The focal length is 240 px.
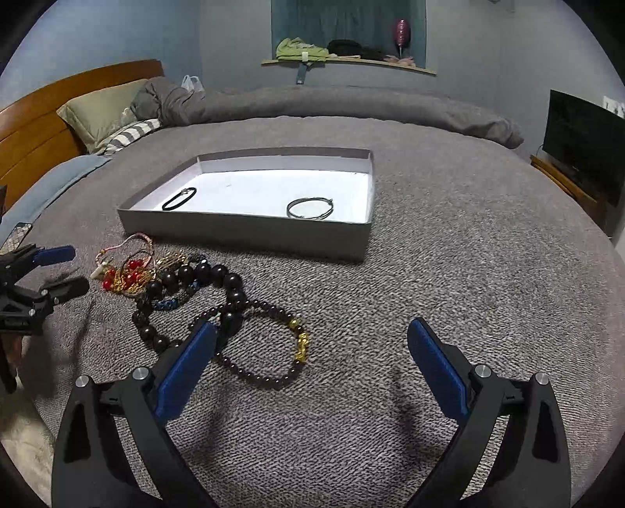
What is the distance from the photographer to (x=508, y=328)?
12.9cm

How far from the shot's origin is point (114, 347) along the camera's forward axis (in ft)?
0.432

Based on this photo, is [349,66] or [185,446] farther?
[349,66]

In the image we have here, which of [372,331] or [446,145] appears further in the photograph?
[446,145]

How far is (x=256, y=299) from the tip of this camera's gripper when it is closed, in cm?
4.8

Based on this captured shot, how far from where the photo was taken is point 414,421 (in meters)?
0.102

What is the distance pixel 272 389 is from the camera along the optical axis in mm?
124

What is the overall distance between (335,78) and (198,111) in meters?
1.548

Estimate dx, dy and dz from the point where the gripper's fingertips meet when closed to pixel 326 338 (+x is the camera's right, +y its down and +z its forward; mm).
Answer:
(9, 13, 9)

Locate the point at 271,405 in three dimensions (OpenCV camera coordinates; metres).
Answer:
(-0.022, 0.087, 0.120)

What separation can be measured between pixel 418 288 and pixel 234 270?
0.138 metres

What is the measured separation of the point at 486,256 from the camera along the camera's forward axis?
6.84 inches

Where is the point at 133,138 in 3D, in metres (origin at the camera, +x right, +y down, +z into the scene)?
(-0.813, -0.544, 0.786)

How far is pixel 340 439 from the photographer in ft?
0.343

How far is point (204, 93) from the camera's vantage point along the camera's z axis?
861 millimetres

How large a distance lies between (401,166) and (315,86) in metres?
0.641

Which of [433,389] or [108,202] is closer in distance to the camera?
[433,389]

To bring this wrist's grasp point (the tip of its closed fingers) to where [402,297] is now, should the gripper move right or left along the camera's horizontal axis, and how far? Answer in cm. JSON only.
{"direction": "right", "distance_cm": 6.2}

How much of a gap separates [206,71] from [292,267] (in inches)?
104.95

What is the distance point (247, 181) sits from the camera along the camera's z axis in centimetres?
32.1

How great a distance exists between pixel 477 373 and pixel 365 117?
84.8 cm

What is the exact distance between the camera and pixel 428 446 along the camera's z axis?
0.088m

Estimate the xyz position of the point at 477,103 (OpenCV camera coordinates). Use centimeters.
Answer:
(162.8, -147.6, 153.5)

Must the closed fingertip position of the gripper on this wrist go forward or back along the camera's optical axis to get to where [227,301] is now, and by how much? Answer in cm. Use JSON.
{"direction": "forward", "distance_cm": 2.4}

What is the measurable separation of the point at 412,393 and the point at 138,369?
137 millimetres

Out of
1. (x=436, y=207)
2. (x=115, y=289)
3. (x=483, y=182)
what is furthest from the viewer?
(x=483, y=182)

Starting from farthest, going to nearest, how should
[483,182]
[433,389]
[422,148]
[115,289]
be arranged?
[422,148] > [483,182] > [115,289] > [433,389]
